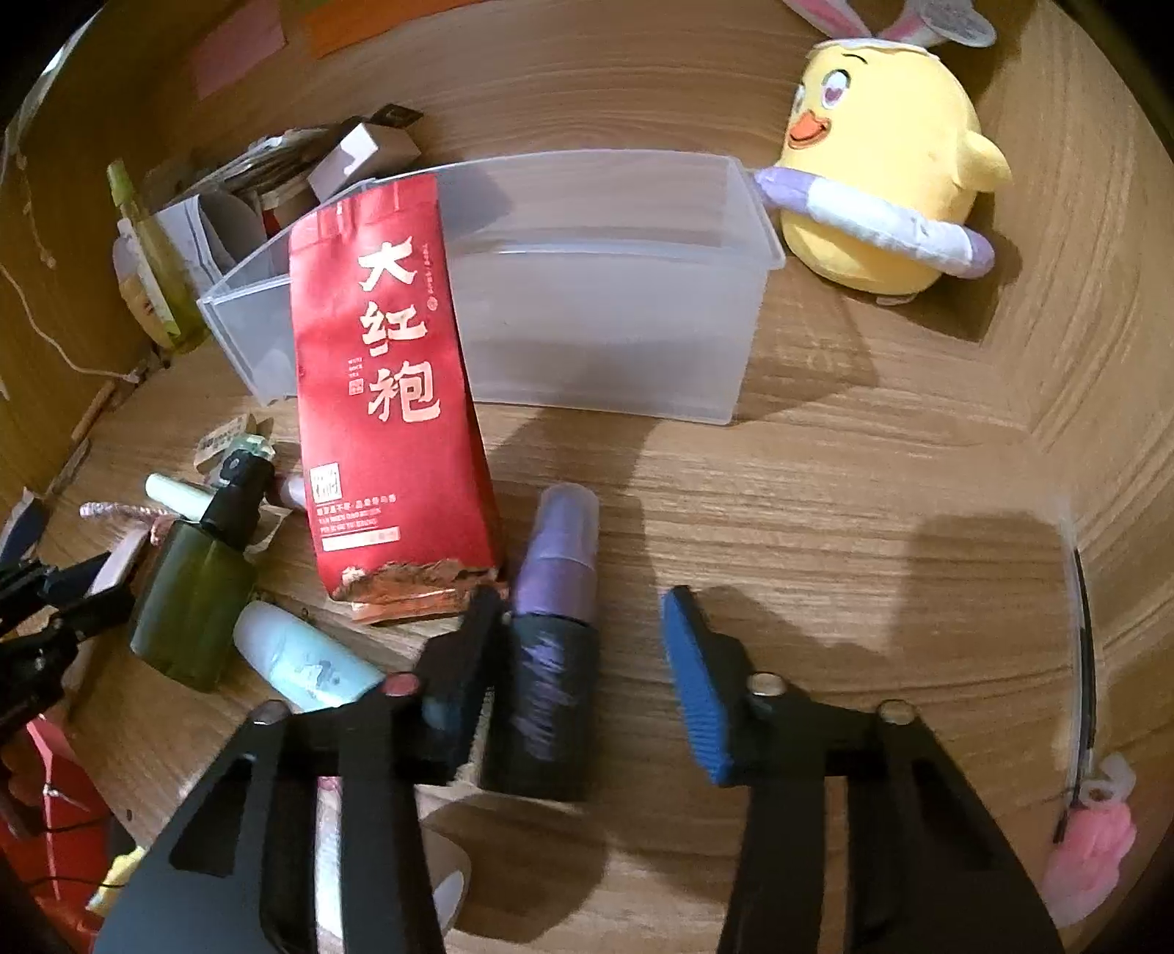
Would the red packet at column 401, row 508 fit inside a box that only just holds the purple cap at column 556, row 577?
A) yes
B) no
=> B)
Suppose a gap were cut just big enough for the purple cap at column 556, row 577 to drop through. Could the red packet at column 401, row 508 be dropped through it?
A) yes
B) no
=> B)
